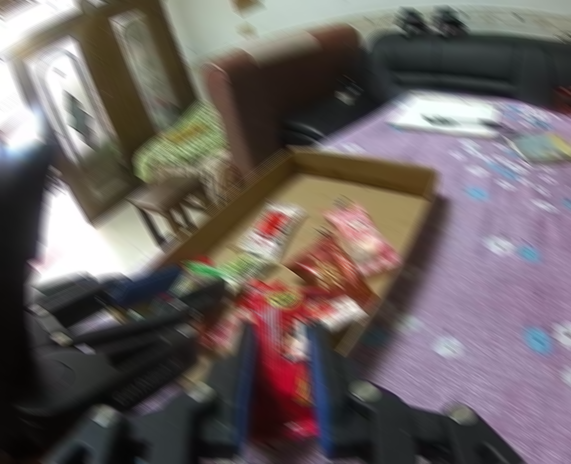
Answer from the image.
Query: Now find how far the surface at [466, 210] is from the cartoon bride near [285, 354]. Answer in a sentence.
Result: It comes to 27.8 cm.
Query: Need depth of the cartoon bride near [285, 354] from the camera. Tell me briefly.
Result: Approximately 10.4 cm.
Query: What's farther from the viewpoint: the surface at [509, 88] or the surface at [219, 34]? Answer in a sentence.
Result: The surface at [219, 34] is further away.
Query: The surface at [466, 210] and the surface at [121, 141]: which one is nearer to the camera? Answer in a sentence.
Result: The surface at [466, 210] sits closer.
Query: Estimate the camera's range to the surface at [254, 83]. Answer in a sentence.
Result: The depth is 127.8 cm.
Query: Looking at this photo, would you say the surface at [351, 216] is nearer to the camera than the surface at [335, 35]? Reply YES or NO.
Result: YES
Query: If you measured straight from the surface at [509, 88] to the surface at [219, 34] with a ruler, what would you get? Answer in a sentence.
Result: I get 242.5 cm.
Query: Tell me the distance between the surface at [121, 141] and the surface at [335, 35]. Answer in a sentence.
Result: That's roughly 226.4 cm.
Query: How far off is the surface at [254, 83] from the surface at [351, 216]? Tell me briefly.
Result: About 118.2 cm.
